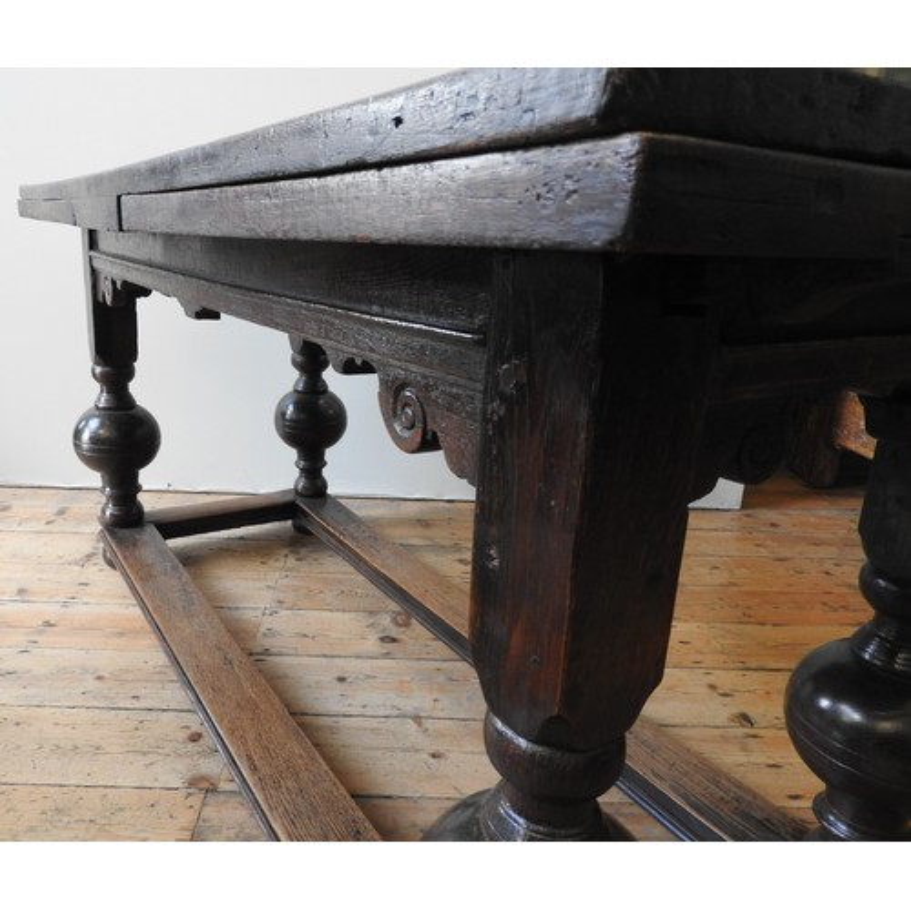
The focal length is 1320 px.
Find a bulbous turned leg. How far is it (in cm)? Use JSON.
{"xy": [115, 407], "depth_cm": 272.6}
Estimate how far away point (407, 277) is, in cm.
136.2
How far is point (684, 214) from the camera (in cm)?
101.9
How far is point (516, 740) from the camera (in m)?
1.284
